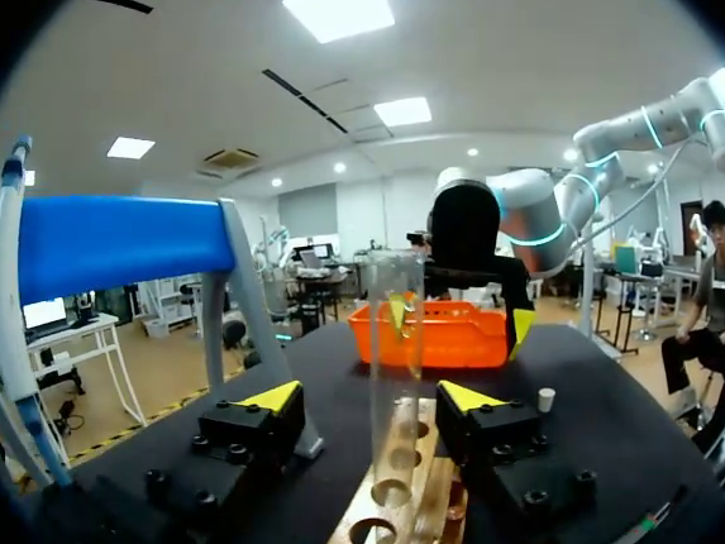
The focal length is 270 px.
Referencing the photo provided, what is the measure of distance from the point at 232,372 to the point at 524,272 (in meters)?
2.45

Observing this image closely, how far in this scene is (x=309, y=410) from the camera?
12.92 inches

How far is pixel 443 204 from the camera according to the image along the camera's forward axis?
0.25 m

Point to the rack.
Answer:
[380,525]

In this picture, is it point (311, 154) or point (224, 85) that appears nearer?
point (224, 85)

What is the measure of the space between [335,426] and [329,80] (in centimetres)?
271.9

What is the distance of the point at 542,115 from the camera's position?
8.005ft

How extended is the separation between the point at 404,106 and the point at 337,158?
1.79 m

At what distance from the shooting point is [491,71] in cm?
180.5

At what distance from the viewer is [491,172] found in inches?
184.79

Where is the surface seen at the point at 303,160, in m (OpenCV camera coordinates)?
(-0.967, -1.829, 4.042)

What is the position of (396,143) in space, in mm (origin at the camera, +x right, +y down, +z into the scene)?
(501, -1928, 3682)

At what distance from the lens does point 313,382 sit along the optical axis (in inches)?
16.12

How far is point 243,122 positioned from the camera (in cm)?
258.7

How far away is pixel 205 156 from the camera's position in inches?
127.61

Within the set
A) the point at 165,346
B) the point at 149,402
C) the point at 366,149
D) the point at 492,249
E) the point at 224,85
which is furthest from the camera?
the point at 366,149

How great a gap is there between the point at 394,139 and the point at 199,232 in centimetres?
394.0

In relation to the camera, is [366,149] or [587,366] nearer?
[587,366]
